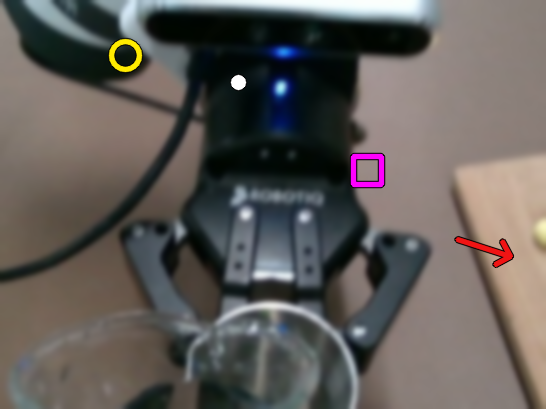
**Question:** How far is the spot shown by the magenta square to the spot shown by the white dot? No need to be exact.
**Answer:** approximately 9 in

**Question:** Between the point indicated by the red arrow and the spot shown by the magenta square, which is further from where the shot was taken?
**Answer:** the spot shown by the magenta square

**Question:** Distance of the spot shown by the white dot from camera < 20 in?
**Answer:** yes

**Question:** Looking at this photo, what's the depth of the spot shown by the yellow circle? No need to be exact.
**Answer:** approximately 14 in

